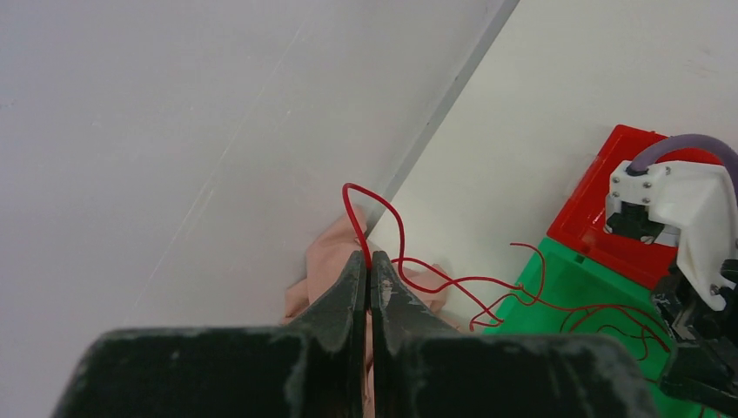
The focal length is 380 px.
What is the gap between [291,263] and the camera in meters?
0.514

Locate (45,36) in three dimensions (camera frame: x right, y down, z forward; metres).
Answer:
(-0.230, -0.121, 0.260)

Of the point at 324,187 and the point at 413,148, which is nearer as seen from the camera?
the point at 324,187

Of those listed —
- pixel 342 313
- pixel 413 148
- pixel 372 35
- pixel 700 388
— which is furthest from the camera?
pixel 413 148

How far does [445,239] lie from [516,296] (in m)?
0.152

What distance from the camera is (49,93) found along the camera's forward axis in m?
0.274

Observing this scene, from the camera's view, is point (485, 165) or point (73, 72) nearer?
point (73, 72)

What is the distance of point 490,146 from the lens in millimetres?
484

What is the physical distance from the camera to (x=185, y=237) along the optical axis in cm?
39.4

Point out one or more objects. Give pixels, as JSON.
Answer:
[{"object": "red cable", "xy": [402, 235]}]

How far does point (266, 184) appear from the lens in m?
0.431

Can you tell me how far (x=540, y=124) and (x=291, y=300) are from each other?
40.2 centimetres

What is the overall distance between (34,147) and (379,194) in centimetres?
38.5

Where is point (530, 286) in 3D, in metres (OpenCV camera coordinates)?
(0.141, 0.069, 0.340)

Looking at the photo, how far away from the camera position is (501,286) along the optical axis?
1.386 feet

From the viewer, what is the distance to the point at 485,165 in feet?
1.576

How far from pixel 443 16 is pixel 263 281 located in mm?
421

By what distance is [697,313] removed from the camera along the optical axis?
0.193 metres
